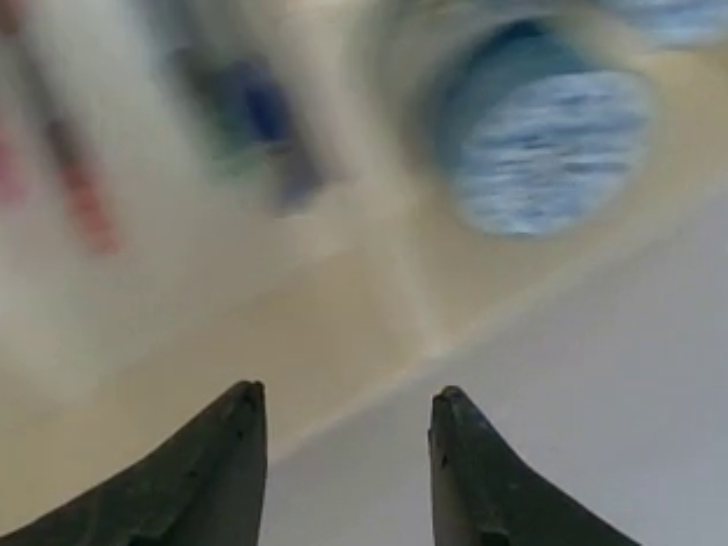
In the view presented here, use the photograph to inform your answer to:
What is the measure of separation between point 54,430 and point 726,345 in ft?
0.86

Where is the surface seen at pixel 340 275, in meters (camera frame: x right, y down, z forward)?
(-0.009, 0.001, 0.350)

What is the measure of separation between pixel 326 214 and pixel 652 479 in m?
0.16

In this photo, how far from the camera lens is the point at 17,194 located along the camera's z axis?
28.3 centimetres

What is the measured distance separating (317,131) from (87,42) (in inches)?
3.09

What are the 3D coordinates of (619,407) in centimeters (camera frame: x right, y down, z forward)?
(10.0, 5.3, 35.5)

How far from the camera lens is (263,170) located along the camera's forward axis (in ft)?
1.04

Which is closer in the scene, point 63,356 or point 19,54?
point 19,54

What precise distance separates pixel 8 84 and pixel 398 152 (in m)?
0.13

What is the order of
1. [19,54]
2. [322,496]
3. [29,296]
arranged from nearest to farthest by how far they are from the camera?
[19,54] < [29,296] < [322,496]

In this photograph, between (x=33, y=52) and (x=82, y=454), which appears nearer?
(x=33, y=52)

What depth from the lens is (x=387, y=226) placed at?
0.866ft

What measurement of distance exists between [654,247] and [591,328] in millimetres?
50

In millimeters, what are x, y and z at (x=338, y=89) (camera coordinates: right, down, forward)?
(-6, -45, 225)

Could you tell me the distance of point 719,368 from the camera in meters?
0.35

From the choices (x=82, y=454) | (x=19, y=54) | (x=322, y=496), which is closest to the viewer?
(x=19, y=54)

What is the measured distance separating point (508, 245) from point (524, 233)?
0.04 metres

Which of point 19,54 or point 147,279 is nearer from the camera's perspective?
point 19,54

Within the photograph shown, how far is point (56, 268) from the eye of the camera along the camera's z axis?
1.007ft

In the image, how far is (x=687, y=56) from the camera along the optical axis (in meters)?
0.37

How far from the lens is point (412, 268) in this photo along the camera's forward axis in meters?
0.28

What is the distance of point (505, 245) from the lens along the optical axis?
33.4 cm

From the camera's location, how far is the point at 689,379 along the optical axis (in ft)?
1.16
